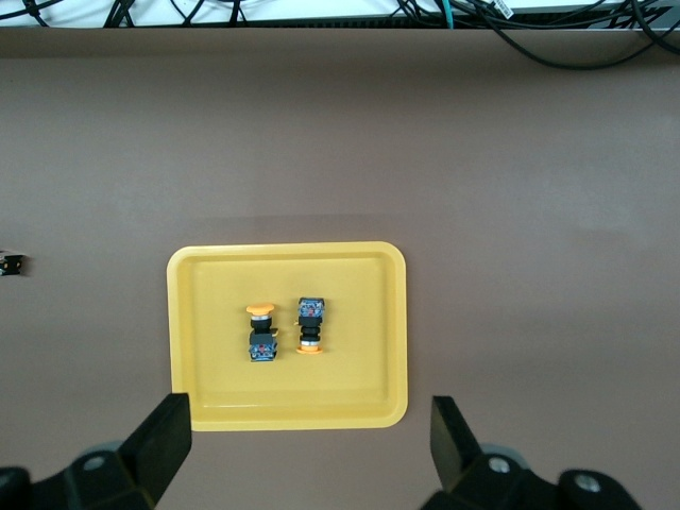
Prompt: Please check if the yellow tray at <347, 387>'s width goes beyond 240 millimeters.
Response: yes

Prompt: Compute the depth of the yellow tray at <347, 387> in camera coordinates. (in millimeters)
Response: approximately 609 millimeters

